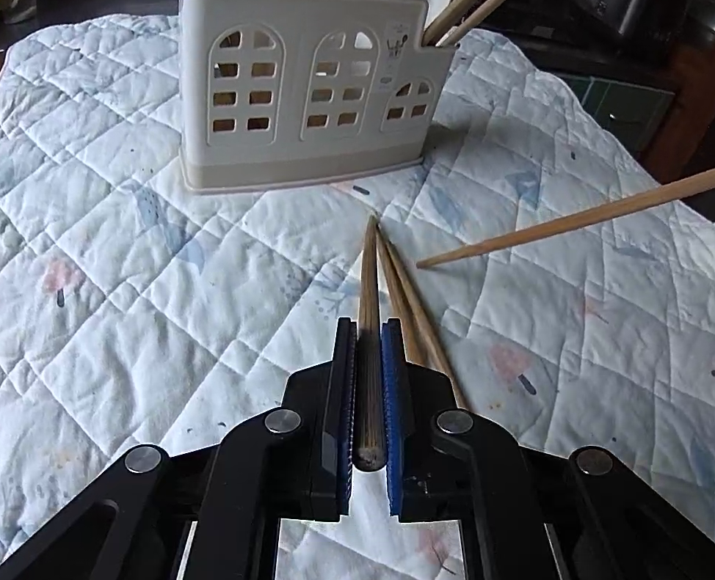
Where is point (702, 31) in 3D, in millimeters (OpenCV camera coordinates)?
(1007, -700, 860)

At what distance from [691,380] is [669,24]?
1077 mm

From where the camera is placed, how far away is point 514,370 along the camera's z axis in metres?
0.248

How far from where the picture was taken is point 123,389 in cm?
20.0

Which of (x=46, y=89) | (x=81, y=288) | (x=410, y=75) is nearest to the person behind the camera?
(x=81, y=288)

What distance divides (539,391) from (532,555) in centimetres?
20.6

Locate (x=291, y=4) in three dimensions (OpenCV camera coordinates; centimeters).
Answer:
(-3.7, -15.1, 20.5)

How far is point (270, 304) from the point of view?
0.814 ft

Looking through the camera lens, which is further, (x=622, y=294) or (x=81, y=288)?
(x=622, y=294)

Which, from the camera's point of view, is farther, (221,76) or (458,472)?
(221,76)

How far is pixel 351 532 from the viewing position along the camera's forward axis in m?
0.182

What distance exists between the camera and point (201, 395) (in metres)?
0.208

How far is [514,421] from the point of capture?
0.746 ft

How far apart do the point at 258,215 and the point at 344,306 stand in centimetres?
8.7

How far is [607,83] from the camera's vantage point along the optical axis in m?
0.831

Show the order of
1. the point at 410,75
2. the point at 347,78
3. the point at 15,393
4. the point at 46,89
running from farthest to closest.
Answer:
the point at 46,89 > the point at 410,75 > the point at 347,78 > the point at 15,393

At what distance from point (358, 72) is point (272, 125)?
2.53 inches

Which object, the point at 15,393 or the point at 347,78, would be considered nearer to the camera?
the point at 15,393

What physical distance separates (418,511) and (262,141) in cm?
25.3

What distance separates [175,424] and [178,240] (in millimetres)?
118

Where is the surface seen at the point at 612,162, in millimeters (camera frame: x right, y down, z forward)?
(287, -134, 436)

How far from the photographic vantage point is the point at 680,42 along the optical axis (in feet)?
2.930

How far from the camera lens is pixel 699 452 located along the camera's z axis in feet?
0.733
